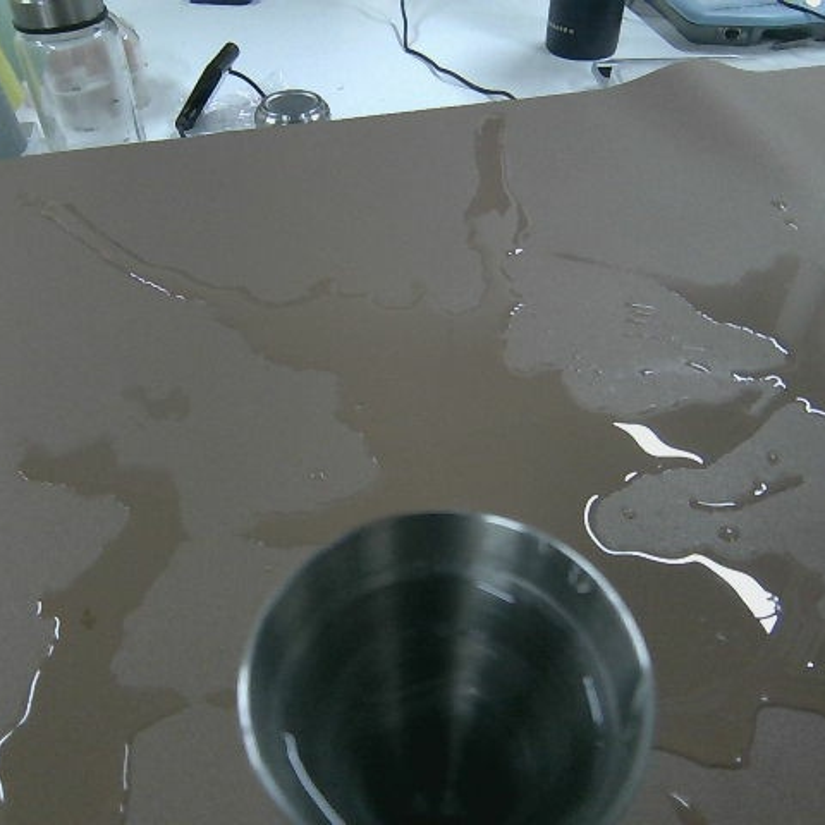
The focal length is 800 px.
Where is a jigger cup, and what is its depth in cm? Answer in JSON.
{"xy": [447, 669], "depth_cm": 12.0}
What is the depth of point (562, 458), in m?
0.27
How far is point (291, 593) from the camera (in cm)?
10.3
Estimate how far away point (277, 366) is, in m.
0.31
